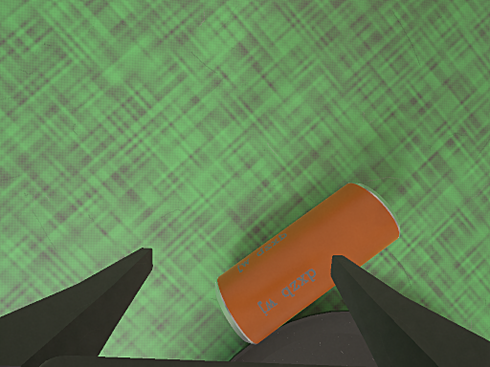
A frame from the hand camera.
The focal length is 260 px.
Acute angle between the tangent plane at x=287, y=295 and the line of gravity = 88°
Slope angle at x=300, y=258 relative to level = 29°
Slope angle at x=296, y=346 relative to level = 1°
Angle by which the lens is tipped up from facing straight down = 6°
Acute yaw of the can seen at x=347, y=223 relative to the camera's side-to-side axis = 35°
